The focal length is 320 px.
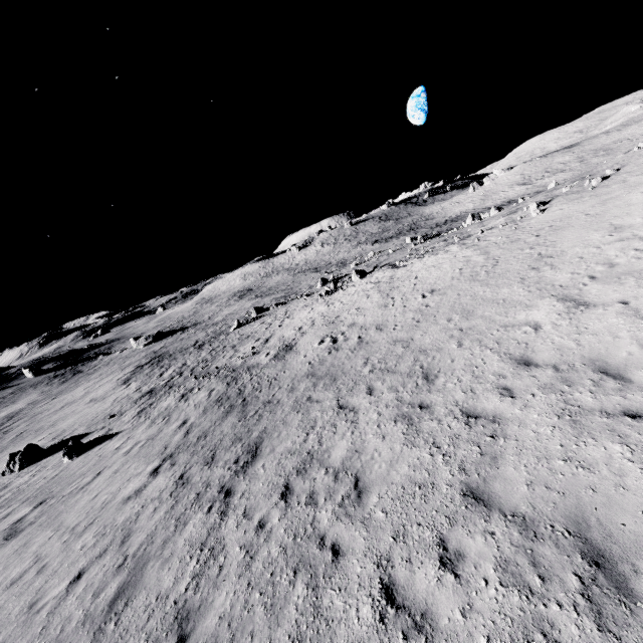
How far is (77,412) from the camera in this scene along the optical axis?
30672 mm

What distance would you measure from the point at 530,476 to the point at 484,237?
1829 centimetres

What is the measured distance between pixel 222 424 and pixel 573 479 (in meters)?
11.6

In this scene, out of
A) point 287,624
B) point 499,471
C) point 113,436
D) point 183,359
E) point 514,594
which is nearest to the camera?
point 514,594

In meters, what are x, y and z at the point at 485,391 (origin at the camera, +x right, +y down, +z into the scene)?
(4.10, 1.74, 8.02)

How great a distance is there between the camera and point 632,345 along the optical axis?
7059mm

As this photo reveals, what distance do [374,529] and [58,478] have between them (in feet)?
56.6

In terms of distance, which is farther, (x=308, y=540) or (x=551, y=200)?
(x=551, y=200)

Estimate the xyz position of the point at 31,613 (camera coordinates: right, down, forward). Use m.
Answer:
(-6.88, 6.93, 7.64)

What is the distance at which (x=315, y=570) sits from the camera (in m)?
5.78

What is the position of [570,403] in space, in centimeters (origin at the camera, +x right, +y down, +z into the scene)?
(505, 166, 652)

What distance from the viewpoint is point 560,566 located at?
14.1 feet

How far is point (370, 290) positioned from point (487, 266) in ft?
30.9

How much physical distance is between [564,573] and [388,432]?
437cm

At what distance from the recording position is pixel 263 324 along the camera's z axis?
35500 millimetres

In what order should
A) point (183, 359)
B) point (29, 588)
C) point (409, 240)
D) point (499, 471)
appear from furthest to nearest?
point (409, 240) > point (183, 359) > point (29, 588) > point (499, 471)

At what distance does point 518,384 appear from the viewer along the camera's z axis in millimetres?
7688

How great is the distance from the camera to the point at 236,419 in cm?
1319

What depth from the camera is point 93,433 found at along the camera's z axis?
69.6 ft

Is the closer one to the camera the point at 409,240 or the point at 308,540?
the point at 308,540

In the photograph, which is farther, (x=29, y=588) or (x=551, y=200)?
(x=551, y=200)

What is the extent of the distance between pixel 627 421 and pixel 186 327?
73434mm

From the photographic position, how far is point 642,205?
1213 centimetres
